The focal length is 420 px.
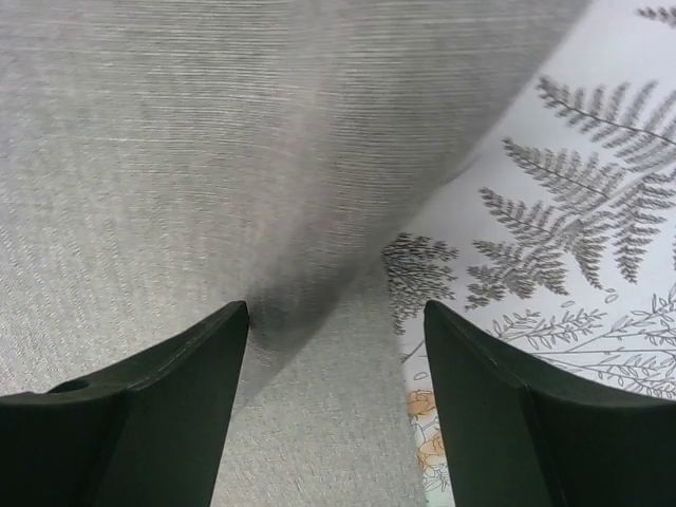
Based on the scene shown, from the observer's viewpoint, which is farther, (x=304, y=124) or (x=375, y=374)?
(x=375, y=374)

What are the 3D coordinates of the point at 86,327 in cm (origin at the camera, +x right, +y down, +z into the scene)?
(-11.3, 3.1, 18.4)

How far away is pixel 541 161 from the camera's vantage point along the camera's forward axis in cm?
13.7

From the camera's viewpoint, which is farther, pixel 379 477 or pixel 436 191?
pixel 379 477

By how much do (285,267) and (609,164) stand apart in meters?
0.120

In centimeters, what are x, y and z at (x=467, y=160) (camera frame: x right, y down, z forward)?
(4.3, -3.3, 13.8)

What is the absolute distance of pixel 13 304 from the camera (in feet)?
0.584

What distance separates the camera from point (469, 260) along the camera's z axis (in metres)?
0.159

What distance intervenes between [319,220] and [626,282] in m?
0.124

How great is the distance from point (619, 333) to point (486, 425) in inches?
4.99

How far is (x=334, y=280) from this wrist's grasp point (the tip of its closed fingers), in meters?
0.020

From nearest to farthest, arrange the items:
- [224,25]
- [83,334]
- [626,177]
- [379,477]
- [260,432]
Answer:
[224,25] → [626,177] → [83,334] → [260,432] → [379,477]

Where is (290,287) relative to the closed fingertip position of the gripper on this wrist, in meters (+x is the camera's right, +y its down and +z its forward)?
(-0.018, -0.007, 0.020)

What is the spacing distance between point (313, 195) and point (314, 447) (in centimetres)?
15.1

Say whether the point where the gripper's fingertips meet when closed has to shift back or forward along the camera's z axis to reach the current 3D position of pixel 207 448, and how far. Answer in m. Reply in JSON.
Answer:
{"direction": "back", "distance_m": 0.041}

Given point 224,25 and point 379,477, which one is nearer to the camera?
point 224,25

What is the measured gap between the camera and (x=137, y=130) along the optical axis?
0.135 metres

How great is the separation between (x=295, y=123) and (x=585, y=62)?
8.8 centimetres

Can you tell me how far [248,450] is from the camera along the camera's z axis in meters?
0.232

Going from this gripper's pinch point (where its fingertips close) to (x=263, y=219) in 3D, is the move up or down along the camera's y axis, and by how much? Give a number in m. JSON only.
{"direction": "up", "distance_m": 0.033}

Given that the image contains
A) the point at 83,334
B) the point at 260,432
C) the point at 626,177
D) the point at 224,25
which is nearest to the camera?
the point at 224,25

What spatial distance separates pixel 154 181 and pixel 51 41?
1.90 inches

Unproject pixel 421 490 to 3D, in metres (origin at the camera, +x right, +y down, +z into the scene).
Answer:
(0.051, 0.142, 0.251)

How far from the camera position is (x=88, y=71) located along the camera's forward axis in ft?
0.411

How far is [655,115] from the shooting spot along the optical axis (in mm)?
128

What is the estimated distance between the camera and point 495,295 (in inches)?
6.62

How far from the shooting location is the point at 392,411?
209 mm
